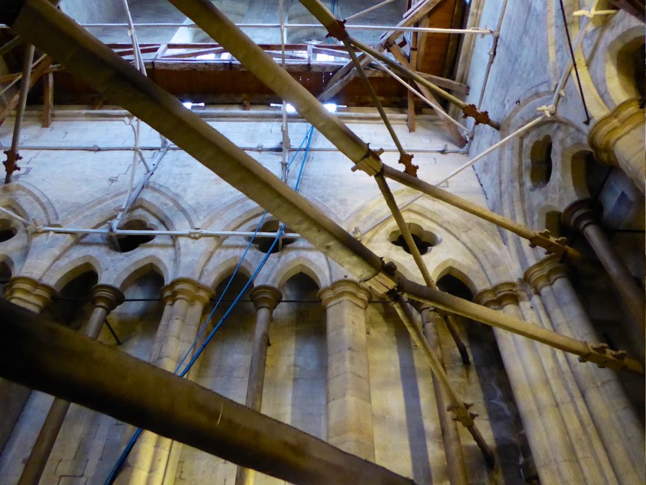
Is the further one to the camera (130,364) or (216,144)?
(216,144)

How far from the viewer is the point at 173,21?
13.8m

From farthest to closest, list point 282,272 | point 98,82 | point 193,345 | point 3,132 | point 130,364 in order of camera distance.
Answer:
point 3,132
point 282,272
point 193,345
point 98,82
point 130,364

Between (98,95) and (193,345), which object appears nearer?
(193,345)

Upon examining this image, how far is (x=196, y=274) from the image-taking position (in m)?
6.17

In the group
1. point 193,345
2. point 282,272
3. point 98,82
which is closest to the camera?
point 98,82

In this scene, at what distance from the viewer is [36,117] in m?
9.20

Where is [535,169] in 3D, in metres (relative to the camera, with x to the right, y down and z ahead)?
(2.65, -0.91, 6.32)

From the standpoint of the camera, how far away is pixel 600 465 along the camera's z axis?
165 inches

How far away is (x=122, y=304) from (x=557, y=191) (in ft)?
18.3

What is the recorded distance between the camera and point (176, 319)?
564 cm

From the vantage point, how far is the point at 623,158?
4039mm

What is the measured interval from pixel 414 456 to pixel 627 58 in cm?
425

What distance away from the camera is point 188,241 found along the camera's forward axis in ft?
21.7

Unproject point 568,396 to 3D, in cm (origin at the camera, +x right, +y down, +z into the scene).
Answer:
(227, 143, 468)

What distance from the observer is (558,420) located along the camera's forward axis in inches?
181

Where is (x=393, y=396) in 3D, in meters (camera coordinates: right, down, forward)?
(0.80, 1.73, 5.71)

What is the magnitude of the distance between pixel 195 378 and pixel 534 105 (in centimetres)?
502

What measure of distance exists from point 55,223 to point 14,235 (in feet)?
2.41

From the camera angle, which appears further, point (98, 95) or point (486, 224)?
point (98, 95)

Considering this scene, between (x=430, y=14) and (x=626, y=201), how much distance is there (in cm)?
441

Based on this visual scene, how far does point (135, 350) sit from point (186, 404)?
4.82 meters

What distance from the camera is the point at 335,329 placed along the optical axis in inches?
215
